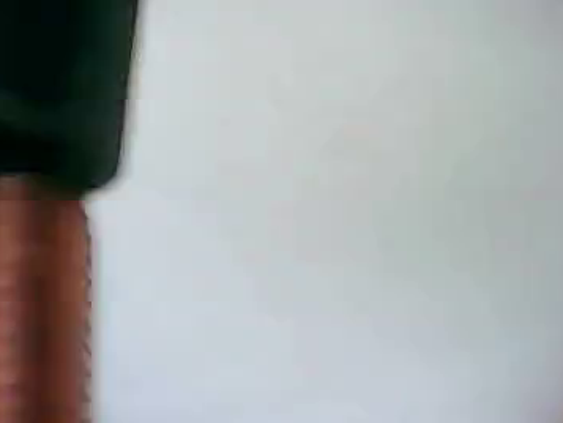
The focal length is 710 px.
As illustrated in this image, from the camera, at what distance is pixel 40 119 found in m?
0.066

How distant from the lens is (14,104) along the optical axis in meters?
0.065

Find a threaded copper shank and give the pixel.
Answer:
(18, 357)

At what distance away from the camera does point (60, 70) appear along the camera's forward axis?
6.7 cm

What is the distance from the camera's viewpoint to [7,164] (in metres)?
0.071

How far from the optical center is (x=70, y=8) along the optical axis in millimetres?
68

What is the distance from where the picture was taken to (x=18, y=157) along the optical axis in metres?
0.071

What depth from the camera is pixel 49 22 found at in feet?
0.220

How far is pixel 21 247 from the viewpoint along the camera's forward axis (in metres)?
0.069
